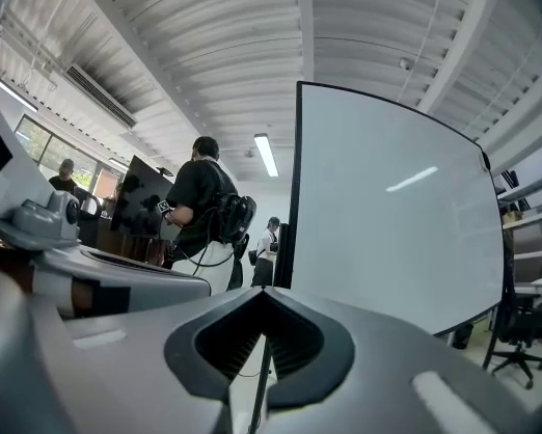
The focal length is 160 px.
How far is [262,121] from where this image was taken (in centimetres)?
216.0

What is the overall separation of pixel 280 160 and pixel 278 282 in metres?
3.048

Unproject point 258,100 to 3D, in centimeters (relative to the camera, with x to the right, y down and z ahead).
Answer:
(-16.6, -154.4, 176.2)

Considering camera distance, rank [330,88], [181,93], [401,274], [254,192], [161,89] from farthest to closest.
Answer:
[254,192], [181,93], [161,89], [330,88], [401,274]

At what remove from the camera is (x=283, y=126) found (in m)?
2.208

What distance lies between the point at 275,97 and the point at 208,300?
227.2 cm

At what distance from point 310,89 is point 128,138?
12.028 feet

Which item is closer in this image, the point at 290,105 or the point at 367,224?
the point at 367,224

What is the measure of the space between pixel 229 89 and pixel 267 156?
1.059 metres

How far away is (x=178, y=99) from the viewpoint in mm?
1591

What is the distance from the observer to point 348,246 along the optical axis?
0.364 meters

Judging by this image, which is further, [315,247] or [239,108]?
[239,108]

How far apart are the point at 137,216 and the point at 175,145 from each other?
2.246m

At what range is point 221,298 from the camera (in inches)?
3.44

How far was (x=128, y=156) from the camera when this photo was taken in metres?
3.043

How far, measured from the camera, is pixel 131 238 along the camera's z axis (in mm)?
1341

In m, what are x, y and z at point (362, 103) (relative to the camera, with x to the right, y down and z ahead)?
(0.363, -0.441, 0.477)

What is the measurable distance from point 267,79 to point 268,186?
2434 millimetres

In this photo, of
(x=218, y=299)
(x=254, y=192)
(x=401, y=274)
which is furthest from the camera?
(x=254, y=192)

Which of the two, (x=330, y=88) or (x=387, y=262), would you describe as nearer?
(x=387, y=262)

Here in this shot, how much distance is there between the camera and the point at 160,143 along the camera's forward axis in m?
2.690

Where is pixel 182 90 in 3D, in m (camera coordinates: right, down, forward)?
(-1.186, -1.685, 1.557)

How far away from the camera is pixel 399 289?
335 millimetres
